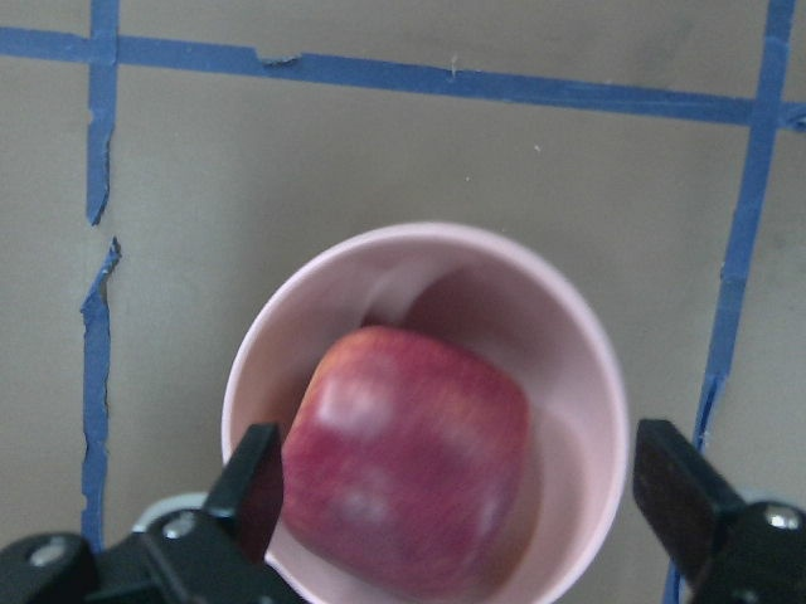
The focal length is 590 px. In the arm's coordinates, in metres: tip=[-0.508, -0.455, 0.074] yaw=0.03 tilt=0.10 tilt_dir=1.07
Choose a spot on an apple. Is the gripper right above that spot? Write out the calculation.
Apple: at (404, 447)
Going straight down, the gripper lands at: (452, 430)
Offset right in the picture ~ -0.014 m
Offset up in the picture ~ -0.004 m
Picture right, in the arm's axes = (cos(yaw), sin(yaw)) = (cos(0.03), sin(0.03)) = (1.000, 0.030)
Picture up, in the arm's axes = (-sin(yaw), cos(yaw)) = (-0.030, 1.000)
Move = offset right * picture right + offset up * picture up = -0.014 * (1.000, 0.030) + (-0.004) * (-0.030, 1.000) = (-0.014, -0.004) m
Goal = tip + move = (-0.508, -0.455) + (-0.014, -0.004) = (-0.522, -0.459) m
Distance to move = sqrt((-0.014)**2 + (-0.004)**2) = 0.015 m
Lined up (within 0.02 m)? 0.015 < 0.02, so yes
